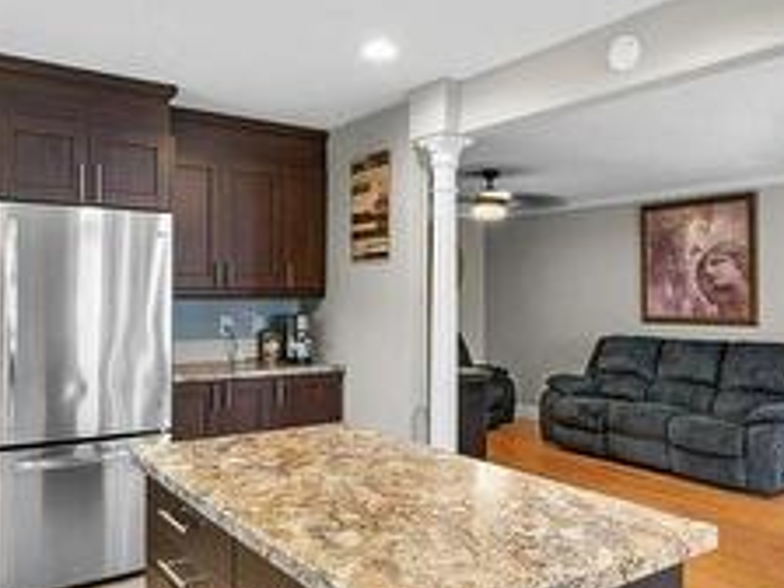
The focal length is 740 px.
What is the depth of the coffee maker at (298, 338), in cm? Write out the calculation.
Edges: (298, 311), (298, 365)
Real size: about 33.2 cm
Size in pixels = 365 - 311 = 54 px
Distance = focal length * real size / size in pixels = 740 * 33.2 / 54 = 455.0 cm
